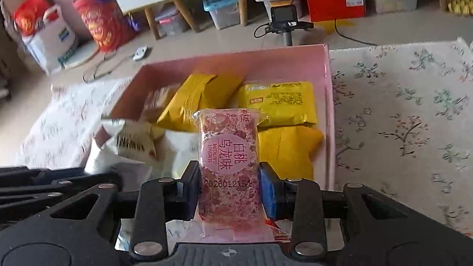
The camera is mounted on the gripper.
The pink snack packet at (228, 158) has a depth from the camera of 0.134 meters.
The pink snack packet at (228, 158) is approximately 0.028 meters in width.
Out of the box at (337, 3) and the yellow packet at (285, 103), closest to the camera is the yellow packet.
